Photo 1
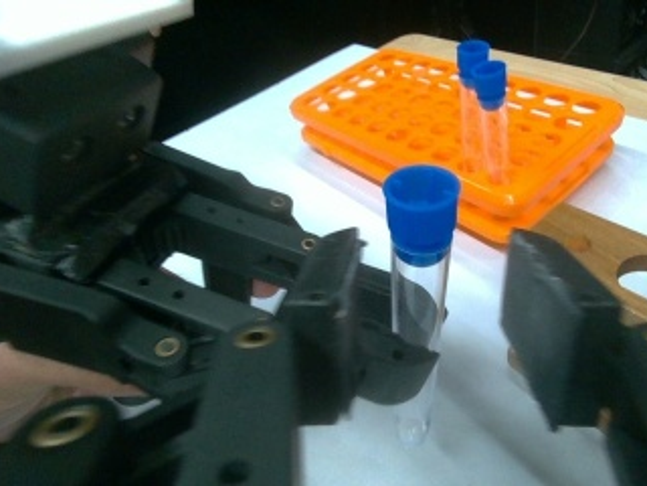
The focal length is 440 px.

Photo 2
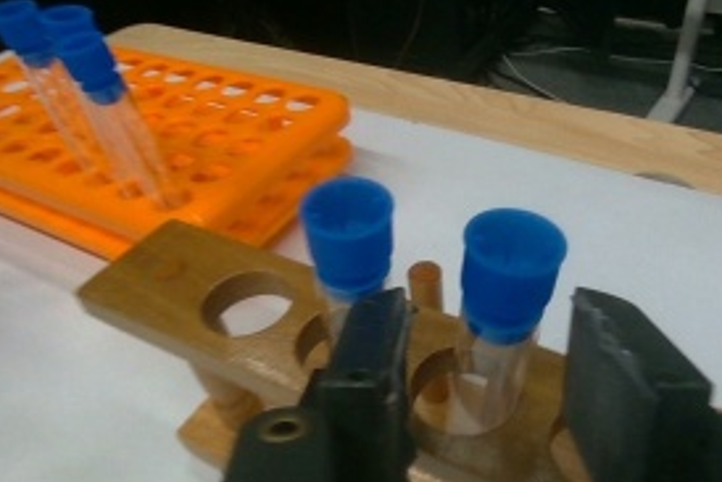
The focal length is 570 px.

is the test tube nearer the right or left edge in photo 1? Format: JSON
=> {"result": "right"}
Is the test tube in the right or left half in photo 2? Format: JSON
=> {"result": "left"}
